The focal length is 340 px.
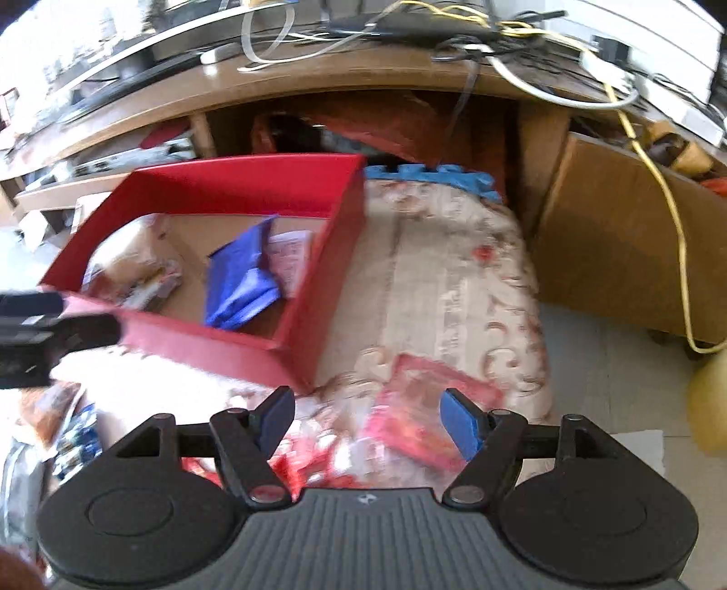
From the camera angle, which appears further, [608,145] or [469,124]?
[469,124]

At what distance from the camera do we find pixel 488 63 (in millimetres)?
237

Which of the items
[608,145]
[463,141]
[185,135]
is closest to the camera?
[608,145]

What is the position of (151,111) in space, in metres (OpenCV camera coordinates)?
(-0.238, -0.227, 0.269)

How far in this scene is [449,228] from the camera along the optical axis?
294 millimetres

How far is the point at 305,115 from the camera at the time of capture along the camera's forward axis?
35.9 centimetres

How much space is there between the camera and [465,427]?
10.5 centimetres

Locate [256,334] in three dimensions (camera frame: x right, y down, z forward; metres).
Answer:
(-0.082, 0.013, 0.242)

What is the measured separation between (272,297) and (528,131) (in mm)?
399

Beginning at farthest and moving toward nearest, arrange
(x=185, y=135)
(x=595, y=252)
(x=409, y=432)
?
1. (x=185, y=135)
2. (x=595, y=252)
3. (x=409, y=432)

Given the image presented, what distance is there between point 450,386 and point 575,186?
23.2 centimetres

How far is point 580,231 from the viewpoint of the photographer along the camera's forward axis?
29.6cm

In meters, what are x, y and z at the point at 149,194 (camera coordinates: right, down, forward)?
(-0.257, -0.145, 0.325)

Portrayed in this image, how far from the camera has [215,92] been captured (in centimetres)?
26.1

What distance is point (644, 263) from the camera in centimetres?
28.8

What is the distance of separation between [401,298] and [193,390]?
0.561ft

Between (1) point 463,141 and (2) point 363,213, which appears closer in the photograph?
(2) point 363,213

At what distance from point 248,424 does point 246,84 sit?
1.025 feet

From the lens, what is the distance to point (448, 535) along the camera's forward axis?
44 millimetres

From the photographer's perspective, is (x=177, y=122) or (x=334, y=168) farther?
(x=177, y=122)

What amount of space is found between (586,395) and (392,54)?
0.543 metres

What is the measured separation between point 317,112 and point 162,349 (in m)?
0.321

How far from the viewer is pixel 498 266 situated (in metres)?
0.264
